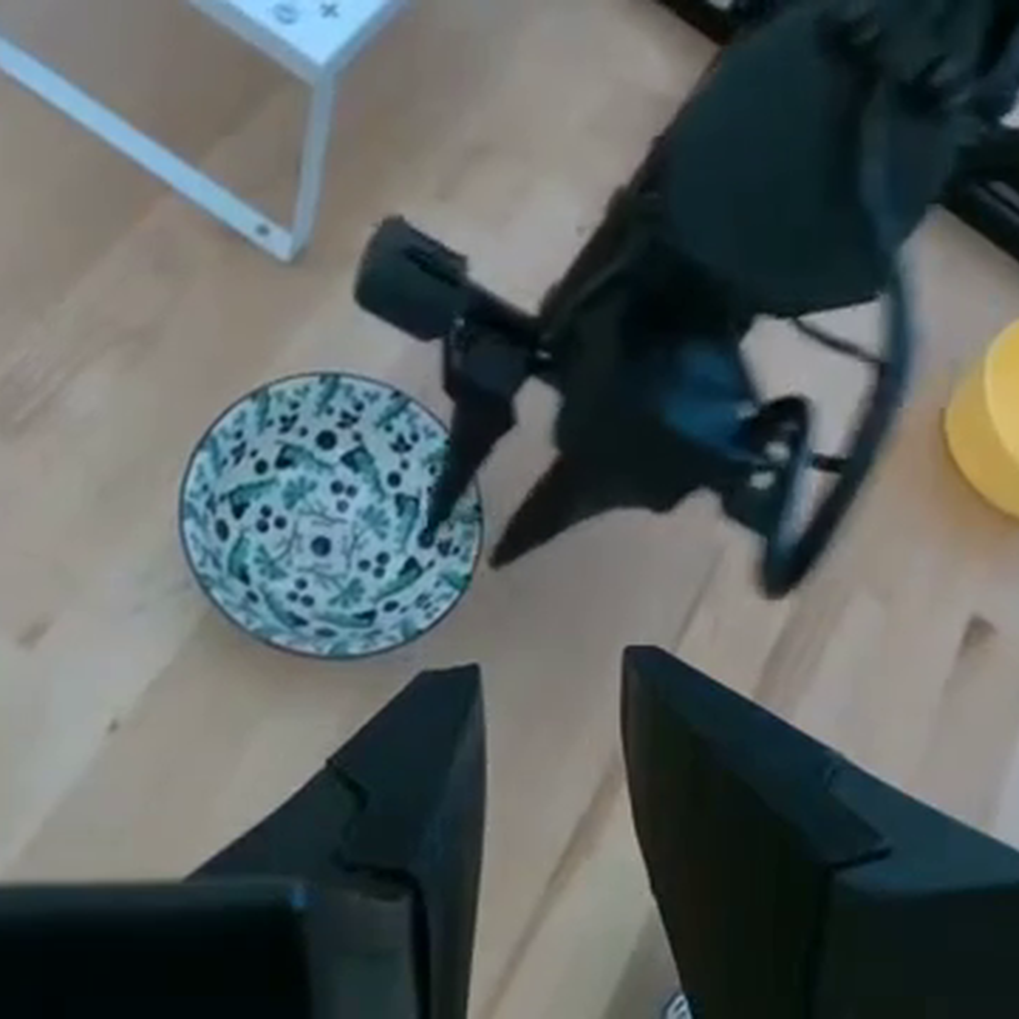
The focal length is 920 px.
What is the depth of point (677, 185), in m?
0.210
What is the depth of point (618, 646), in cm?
43.3
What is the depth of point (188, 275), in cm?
43.7
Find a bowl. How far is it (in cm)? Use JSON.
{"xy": [332, 522], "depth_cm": 41.0}
